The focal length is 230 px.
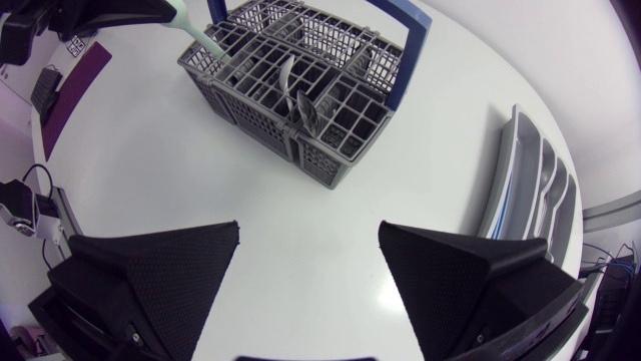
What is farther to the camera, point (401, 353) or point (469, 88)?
point (469, 88)

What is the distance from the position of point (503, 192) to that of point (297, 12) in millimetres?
360

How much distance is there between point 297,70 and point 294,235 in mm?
185

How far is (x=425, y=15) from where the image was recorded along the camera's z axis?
102 millimetres

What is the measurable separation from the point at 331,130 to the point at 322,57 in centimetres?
7.5

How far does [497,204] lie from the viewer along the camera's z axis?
0.235m

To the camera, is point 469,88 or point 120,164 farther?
point 469,88

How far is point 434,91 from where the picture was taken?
333 mm

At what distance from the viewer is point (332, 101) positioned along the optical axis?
0.600ft

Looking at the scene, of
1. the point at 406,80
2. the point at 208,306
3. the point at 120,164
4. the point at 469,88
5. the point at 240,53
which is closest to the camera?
the point at 208,306

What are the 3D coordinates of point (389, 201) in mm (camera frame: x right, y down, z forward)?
(100, 41, 281)

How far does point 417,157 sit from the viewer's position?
298mm

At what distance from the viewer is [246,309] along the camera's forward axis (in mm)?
238

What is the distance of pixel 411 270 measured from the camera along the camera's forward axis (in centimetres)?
7.2

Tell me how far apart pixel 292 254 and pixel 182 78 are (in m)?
0.339

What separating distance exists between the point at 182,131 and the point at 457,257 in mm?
354

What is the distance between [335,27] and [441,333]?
0.261m

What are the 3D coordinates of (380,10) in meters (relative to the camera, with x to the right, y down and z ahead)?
(0.150, -0.346, 0.394)

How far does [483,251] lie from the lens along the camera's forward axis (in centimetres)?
4.2

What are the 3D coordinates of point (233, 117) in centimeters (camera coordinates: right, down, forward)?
(-10.0, -6.6, 27.6)

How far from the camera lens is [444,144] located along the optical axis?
1.003 ft

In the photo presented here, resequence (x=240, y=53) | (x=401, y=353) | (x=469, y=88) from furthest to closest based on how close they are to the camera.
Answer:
1. (x=469, y=88)
2. (x=401, y=353)
3. (x=240, y=53)

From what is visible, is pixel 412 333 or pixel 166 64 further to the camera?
pixel 166 64
